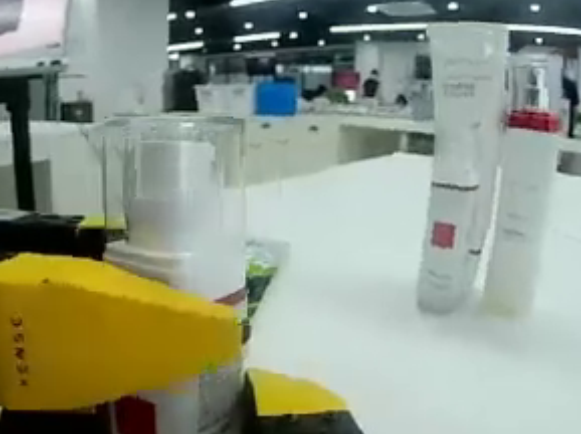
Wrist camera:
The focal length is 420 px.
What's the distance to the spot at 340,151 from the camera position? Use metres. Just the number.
2.70

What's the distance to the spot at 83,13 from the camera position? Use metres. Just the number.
4.18

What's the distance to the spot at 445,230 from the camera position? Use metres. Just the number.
0.25

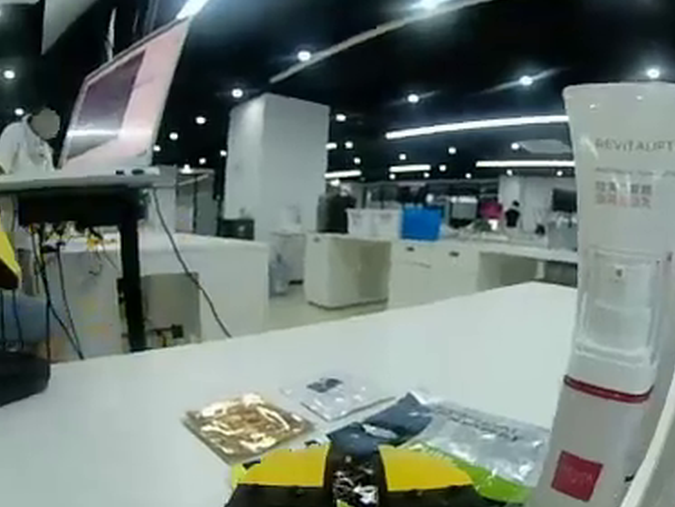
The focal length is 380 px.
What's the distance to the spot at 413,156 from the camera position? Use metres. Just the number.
5.09

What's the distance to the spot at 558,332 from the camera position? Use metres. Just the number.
0.47

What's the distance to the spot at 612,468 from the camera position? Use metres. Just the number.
0.08

